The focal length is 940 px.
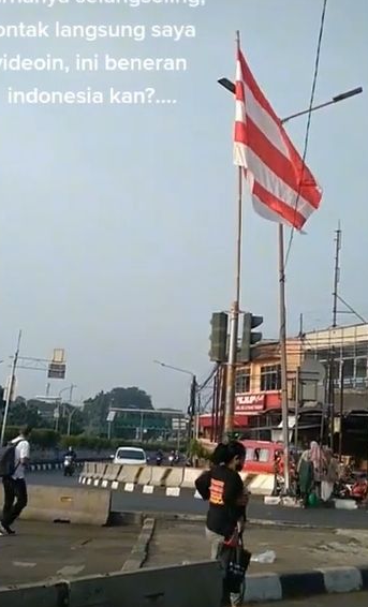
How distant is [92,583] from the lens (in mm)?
6993

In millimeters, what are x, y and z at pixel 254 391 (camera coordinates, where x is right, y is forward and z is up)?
(3921, 52361, -4903)

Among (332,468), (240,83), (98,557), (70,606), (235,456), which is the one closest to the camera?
(70,606)

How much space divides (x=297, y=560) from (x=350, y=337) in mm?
37467

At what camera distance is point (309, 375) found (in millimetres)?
29748

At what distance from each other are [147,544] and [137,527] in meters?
3.23

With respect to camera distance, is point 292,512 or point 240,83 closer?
point 240,83

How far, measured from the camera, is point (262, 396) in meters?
47.3

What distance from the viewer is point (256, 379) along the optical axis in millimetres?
55488

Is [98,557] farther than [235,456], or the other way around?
[98,557]

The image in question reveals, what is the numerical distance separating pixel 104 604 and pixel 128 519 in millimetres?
9641

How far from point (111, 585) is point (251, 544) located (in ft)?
22.1

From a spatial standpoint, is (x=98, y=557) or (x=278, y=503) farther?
(x=278, y=503)

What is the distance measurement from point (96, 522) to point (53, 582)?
9561 mm

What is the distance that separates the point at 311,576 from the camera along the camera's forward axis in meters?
9.97

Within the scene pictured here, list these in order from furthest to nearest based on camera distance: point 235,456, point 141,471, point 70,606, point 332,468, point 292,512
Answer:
point 141,471 → point 332,468 → point 292,512 → point 235,456 → point 70,606

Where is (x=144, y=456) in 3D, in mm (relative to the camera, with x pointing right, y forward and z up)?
(-1820, 43212, -7001)

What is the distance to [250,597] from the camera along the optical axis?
930cm

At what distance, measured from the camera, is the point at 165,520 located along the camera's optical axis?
17.1 m

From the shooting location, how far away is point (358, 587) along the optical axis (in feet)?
34.6

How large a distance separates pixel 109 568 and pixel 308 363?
19571 millimetres

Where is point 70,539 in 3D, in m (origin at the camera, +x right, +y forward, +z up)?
(-1.68, 13.95, -3.50)

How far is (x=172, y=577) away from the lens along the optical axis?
7.70 meters
